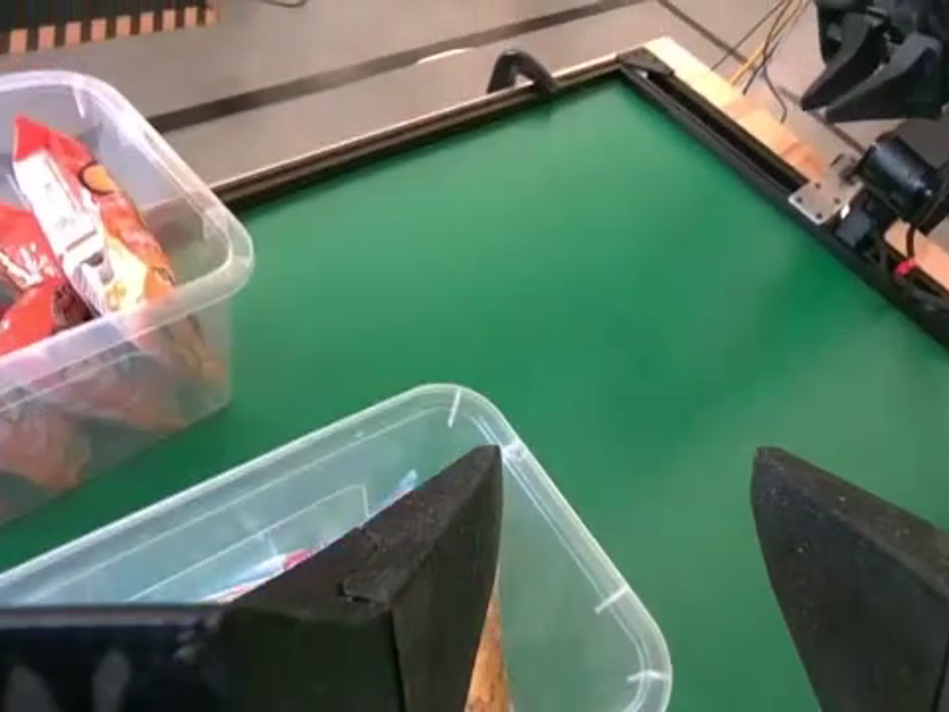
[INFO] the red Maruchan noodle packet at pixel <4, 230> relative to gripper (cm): left by 33.2; up by 0.3; forward by 26.5
